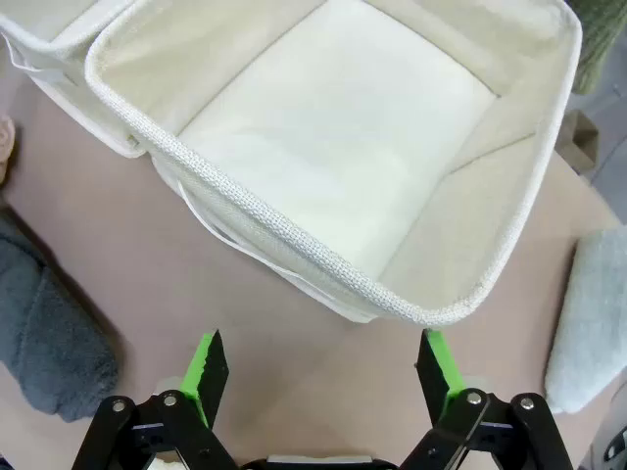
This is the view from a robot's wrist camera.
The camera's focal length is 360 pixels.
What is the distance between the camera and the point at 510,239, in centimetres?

13.7 centimetres.

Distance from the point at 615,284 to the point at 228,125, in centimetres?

About 36.0 centimetres apart.

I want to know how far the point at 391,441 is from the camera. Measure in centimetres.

Close to 25.0 centimetres.

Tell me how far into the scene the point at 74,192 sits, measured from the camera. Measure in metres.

Roughly 0.248 metres.

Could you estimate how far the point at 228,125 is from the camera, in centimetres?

Its depth is about 27.2 centimetres.

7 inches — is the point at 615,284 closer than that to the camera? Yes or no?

no

